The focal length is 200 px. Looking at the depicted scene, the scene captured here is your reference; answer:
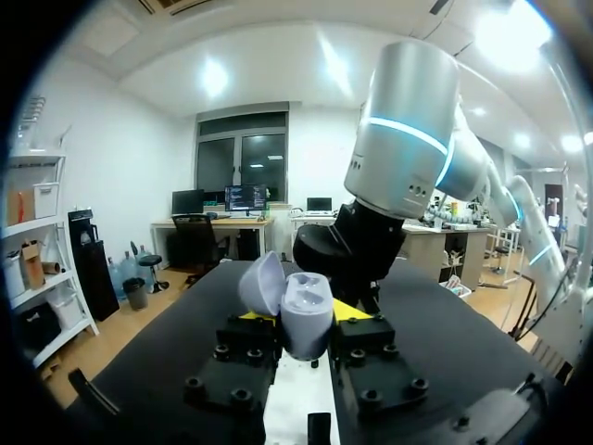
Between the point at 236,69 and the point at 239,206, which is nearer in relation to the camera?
the point at 236,69

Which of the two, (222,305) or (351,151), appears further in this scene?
(351,151)

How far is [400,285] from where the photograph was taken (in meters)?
0.458

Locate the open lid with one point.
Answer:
(261, 283)

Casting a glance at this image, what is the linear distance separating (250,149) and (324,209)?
1520mm

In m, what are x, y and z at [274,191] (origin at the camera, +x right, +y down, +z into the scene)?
(-0.470, -0.543, 2.952)

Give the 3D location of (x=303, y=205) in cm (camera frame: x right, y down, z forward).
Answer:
(-2.6, -31.6, 287.9)

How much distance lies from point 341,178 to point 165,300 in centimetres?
276.8

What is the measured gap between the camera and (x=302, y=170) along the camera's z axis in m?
2.776

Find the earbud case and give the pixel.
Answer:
(306,314)

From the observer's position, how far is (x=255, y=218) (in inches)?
95.13

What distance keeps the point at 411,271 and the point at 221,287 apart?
22.20 inches

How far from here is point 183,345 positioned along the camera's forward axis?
0.744 feet

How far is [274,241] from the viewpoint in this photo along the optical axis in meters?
2.859

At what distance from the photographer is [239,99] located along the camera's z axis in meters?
2.343

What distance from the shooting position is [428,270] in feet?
4.551

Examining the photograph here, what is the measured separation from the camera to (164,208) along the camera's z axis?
93.24 inches

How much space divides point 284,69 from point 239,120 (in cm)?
135.5

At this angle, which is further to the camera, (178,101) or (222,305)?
(178,101)
